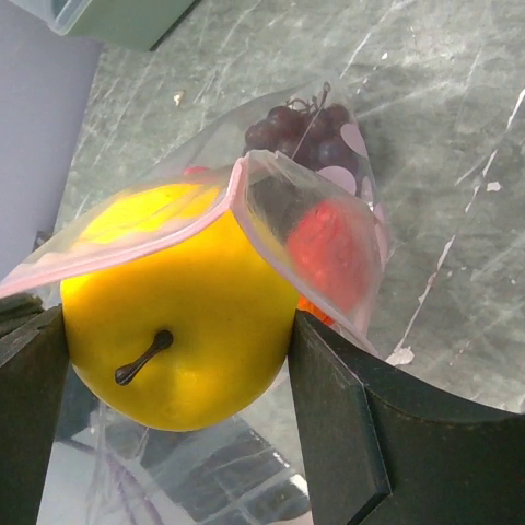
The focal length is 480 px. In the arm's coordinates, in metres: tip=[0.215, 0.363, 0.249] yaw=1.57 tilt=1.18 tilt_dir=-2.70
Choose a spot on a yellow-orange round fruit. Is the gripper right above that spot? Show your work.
Yellow-orange round fruit: at (188, 296)
Where the gripper would land: (182, 319)
Gap right in the picture ≈ 0.018 m
Gap up in the picture ≈ 0.006 m
Picture right, in the arm's axes = (cos(yaw), sin(yaw)) = (cos(1.57), sin(1.57)) = (0.001, 1.000)
Picture up, in the arm's axes = (-sin(yaw), cos(yaw)) = (-1.000, 0.001)
Move = gap right × picture right + gap up × picture up = 0.018 × (0.001, 1.000) + 0.006 × (-1.000, 0.001) = (-0.006, 0.018) m
Goal = tip + move = (0.215, 0.363) + (-0.006, 0.018) = (0.209, 0.381) m
Distance to move = √((-0.006)² + 0.018²) = 0.019 m
Lined up (within 0.02 m)? 0.019 < 0.02, so yes
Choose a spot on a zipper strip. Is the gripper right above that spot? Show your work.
Zipper strip: at (101, 256)
Where the gripper would land: (182, 319)
Gap right in the picture ≈ 0.004 m
Gap up in the picture ≈ 0.017 m
Picture right, in the arm's axes = (cos(yaw), sin(yaw)) = (cos(1.57), sin(1.57)) = (0.001, 1.000)
Picture up, in the arm's axes = (-sin(yaw), cos(yaw)) = (-1.000, 0.001)
Move = gap right × picture right + gap up × picture up = 0.004 × (0.001, 1.000) + 0.017 × (-1.000, 0.001) = (-0.017, 0.004) m
Goal = tip + move = (0.215, 0.363) + (-0.017, 0.004) = (0.198, 0.367) m
Distance to move = √((-0.017)² + 0.004²) = 0.017 m
Lined up (within 0.02 m)? 0.017 < 0.02, so yes
